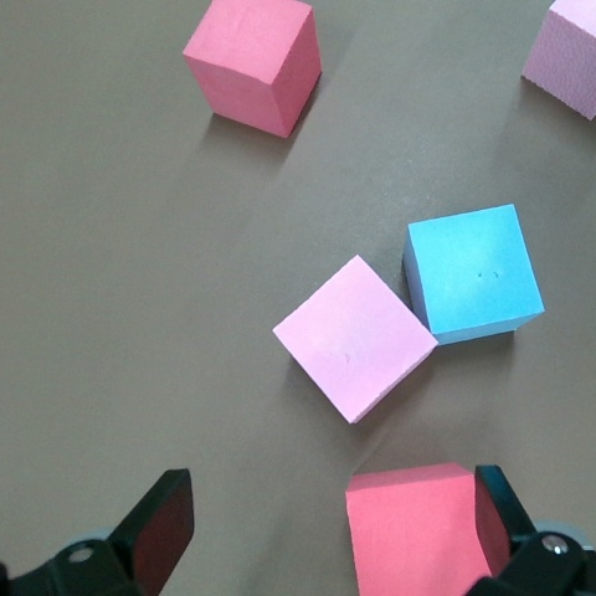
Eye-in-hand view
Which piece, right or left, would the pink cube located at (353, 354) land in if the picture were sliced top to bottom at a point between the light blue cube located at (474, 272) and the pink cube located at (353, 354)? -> left
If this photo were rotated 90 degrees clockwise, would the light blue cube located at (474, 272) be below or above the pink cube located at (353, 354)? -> below
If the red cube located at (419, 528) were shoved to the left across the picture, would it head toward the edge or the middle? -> the middle
